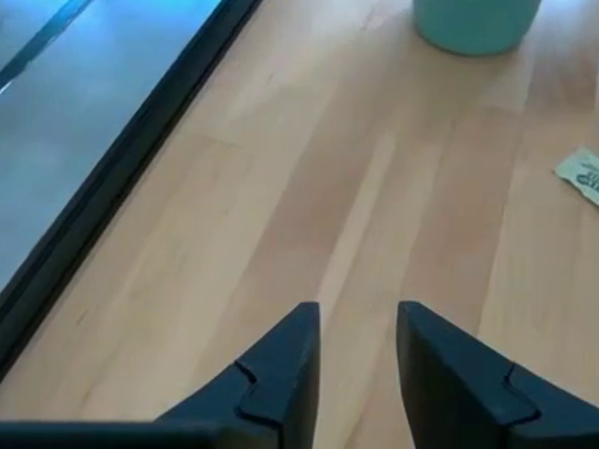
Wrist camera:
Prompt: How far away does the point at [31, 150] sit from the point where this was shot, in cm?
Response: Around 157.8 cm

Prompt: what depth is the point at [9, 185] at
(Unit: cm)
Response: Around 151.1 cm

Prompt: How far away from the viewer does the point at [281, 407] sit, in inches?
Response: Around 2.4 in

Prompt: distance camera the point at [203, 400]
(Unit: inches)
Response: Around 2.5 in

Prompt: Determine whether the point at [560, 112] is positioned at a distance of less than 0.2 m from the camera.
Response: No

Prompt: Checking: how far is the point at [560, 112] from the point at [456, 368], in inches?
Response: Around 13.8 in

